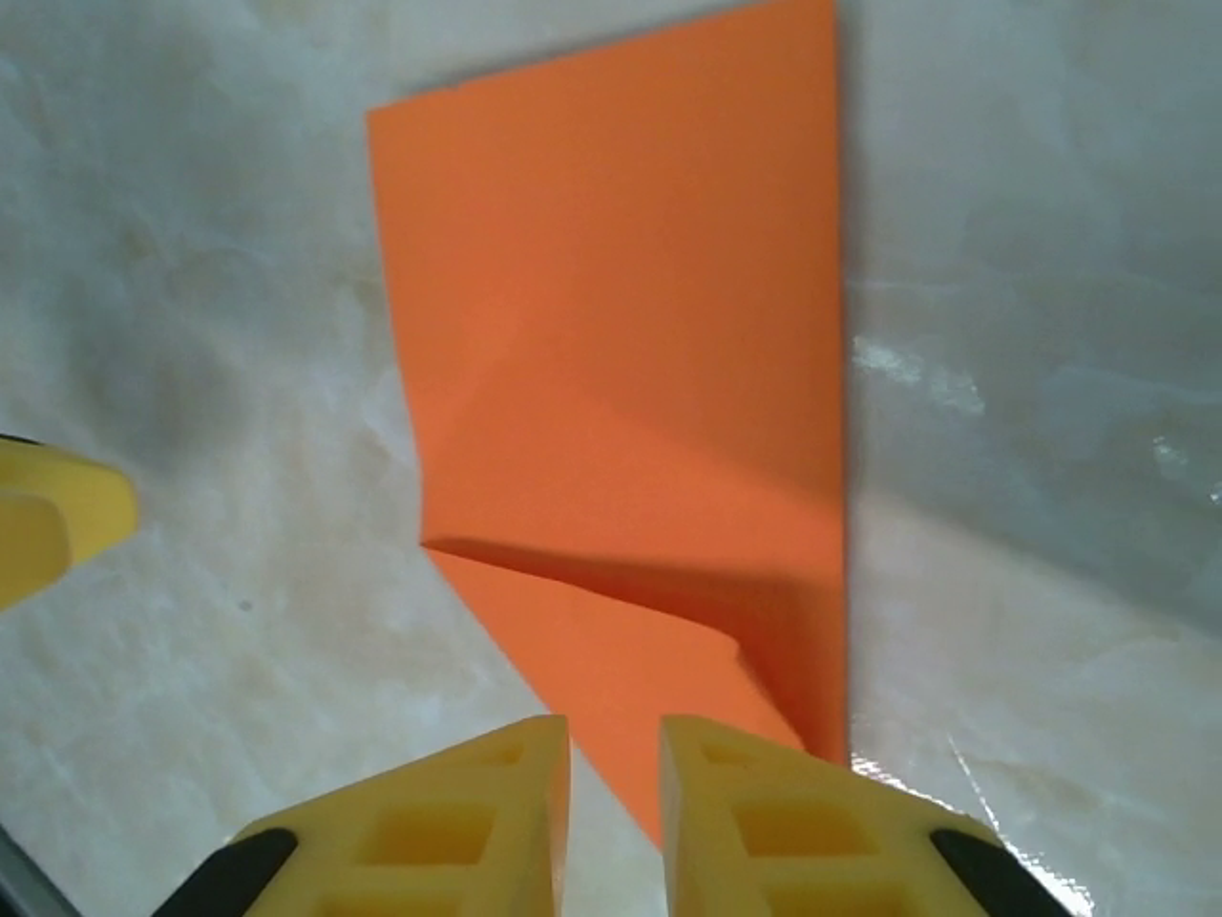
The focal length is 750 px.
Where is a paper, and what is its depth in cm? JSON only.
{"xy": [608, 218], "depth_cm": 14.4}
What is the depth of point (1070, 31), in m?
0.107
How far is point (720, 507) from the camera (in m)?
0.142
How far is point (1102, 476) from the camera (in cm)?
11.3
